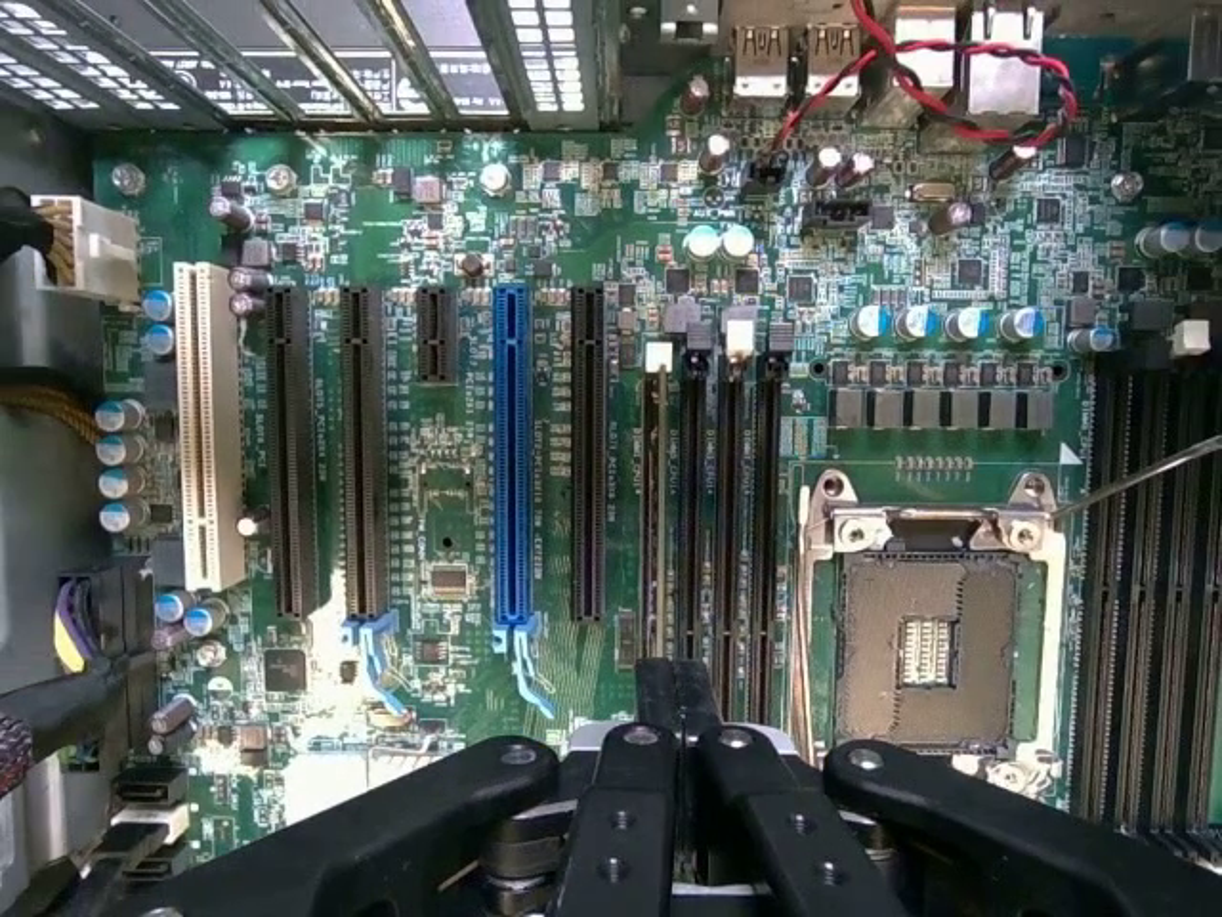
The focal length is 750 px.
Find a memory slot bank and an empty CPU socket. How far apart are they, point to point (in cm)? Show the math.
Memory slot bank: pixel (713, 507), depth ≈ 20.6 cm
Empty CPU socket: pixel (928, 621), depth ≈ 21.0 cm
Difference across the image ≈ 6.9 cm
Depth difference = 21.0 − 20.6 = 0.4 cm
Total distance = √(difference across the image² + depth difference²) = √(6.9² + 0.4²) = 6.9 cm
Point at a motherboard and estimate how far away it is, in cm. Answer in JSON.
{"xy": [459, 556], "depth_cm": 21.0}
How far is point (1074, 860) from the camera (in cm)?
8.3
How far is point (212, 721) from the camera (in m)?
0.214
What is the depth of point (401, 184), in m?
0.200
